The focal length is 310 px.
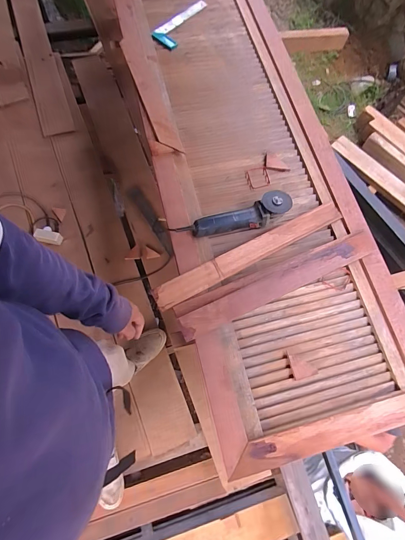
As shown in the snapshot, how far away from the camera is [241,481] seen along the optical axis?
1127mm

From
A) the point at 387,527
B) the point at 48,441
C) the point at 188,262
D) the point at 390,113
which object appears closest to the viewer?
the point at 48,441

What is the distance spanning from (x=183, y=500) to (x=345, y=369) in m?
0.87

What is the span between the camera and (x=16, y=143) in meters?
1.61

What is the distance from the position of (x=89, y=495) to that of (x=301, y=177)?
959 mm

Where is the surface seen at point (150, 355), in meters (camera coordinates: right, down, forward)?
(-0.201, 0.339, 1.236)

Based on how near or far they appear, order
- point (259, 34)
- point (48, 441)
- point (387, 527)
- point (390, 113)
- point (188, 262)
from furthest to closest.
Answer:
point (390, 113), point (387, 527), point (259, 34), point (188, 262), point (48, 441)

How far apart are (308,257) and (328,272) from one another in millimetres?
72

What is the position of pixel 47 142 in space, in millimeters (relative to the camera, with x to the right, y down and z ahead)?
(-780, -648, 1585)

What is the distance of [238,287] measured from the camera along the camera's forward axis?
2.741 ft

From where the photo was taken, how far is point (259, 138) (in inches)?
40.99

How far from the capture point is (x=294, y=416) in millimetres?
777

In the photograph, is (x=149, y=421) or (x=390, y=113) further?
(x=390, y=113)

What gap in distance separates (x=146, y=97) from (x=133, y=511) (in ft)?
4.95

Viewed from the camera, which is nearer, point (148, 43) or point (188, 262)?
point (188, 262)

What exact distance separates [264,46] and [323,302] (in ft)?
3.18

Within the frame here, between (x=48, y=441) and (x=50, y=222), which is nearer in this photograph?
(x=48, y=441)

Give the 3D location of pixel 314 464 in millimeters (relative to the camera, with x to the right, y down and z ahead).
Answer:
(549, 943, 1492)

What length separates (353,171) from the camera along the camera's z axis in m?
2.27

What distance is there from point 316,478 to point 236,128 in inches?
61.36

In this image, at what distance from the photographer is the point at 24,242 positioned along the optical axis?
0.40 meters

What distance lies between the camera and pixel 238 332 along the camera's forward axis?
837mm

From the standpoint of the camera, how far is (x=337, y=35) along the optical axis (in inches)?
47.56
